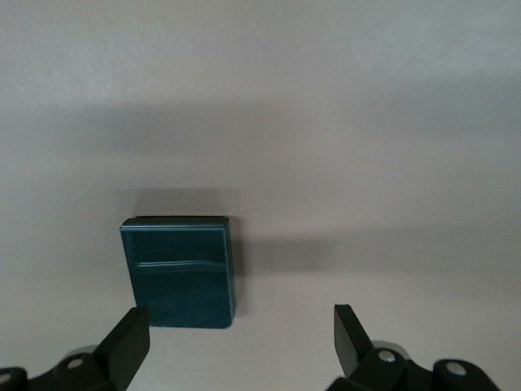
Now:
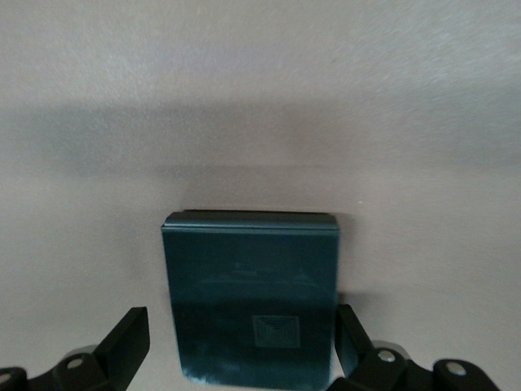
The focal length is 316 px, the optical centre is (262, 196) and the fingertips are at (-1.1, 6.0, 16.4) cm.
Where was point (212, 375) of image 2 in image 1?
[159, 320]
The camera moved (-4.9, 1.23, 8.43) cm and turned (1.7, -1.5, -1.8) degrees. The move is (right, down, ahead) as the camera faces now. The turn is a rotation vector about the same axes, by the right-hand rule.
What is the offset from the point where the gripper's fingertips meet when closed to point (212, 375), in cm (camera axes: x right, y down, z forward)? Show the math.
Match in image 1: (159, 320)
Lens distortion: small
Without the rotation = (159, 320) rotated by (-1.7, 1.5, 1.8) degrees = (163, 327)
Parallax in x = 163 - 212 = -49 px
Pixels from centre = 163 - 262 = -99 px
Depth = (focal length * move right - pixels from centre * move ahead) / parallax = (316 * (-4.9) - (-99) * 8.43) / (-49) = (-1548.4 - (-834.57)) / (-49) = -713.83 / (-49) = 14.6 cm
Right of the camera = (x - centre x) * depth / focal length = (212 - 262) * 14.6 / 316 = -2.3 cm
Down from the camera = (y - centre y) * depth / focal length = (375 - 196) * 14.6 / 316 = 8.3 cm
From the fingertips = (right, down, depth) - fingertips = (-2.3, 8.3, 14.6) - (-1.1, 6.0, 16.4) = (-1.2, 2.3, -1.8) cm
Between the fingers? no
